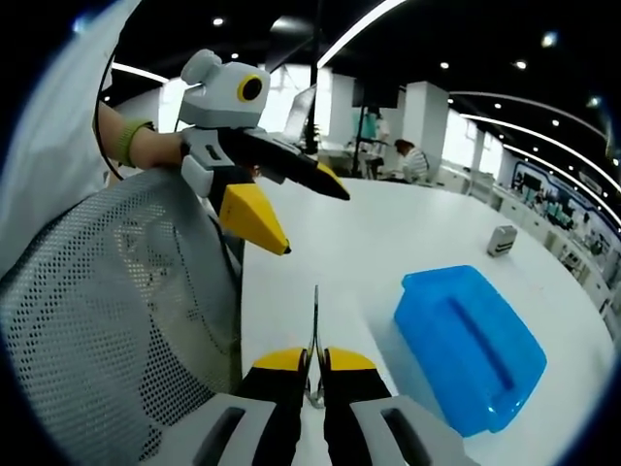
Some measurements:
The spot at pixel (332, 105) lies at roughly 344.8 centimetres from the camera.
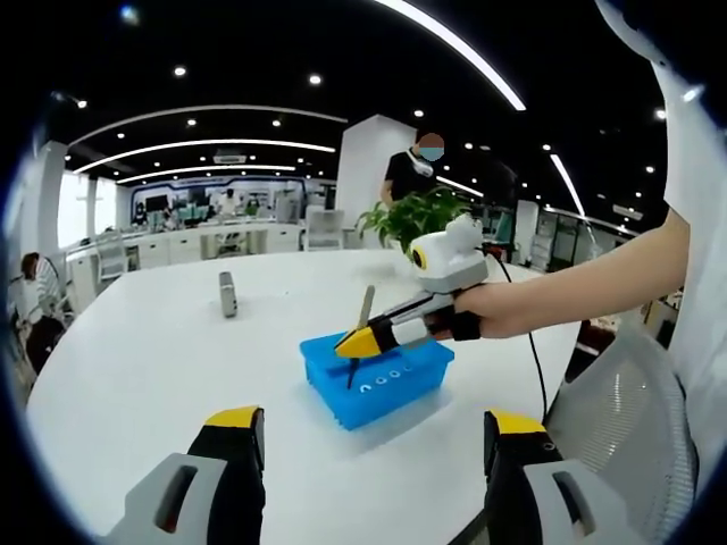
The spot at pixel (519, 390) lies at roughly 29.8 centimetres from the camera.
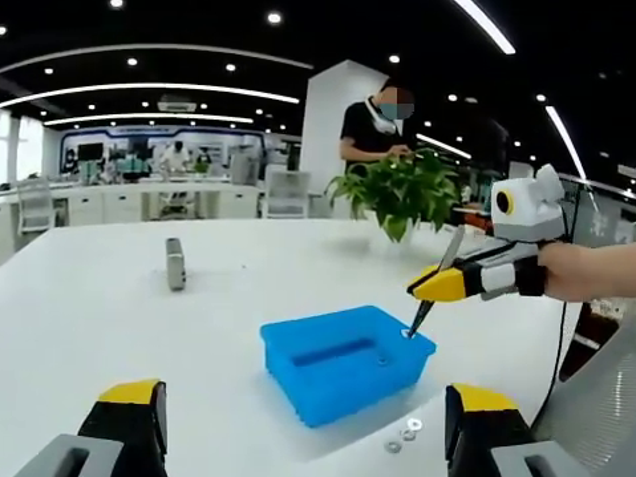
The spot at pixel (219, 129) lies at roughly 482.0 centimetres from the camera.
